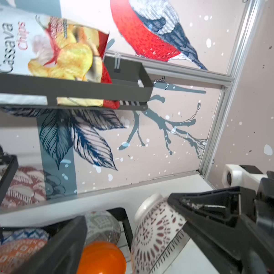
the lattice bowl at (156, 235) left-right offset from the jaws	0.2 centimeters to the left
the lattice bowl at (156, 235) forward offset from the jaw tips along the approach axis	3.1 centimeters
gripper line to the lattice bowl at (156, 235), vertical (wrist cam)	6.0 centimeters down
